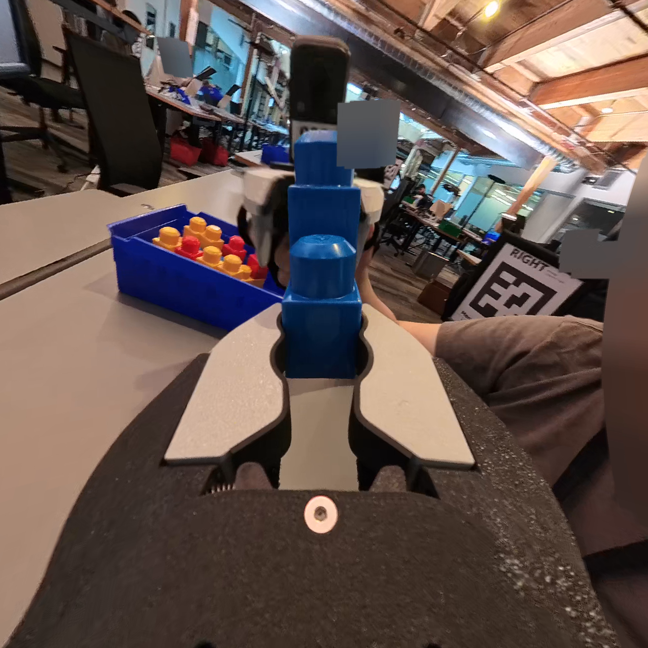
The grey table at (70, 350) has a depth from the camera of 30.9 centimetres.
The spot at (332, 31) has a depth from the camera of 448.1 centimetres.
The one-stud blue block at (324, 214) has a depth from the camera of 11.1 centimetres.
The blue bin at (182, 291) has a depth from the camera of 40.3 centimetres.
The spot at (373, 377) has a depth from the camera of 8.5 centimetres.
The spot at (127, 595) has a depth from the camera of 4.0 centimetres.
